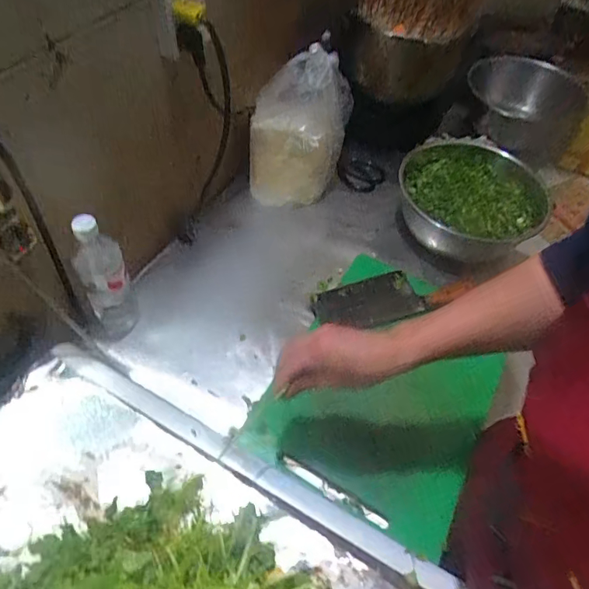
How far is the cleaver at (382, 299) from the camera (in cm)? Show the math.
Edges: (320, 324), (470, 280)
Real size: about 29.4 cm
Size in pixels = sqrt((470 - 320)^2 + (324 - 280)^2) = 156 px
Focal length: about 460 px
Depth = focal length * real size / size in pixels = 460 * 29.4 / 156 = 86.7 cm
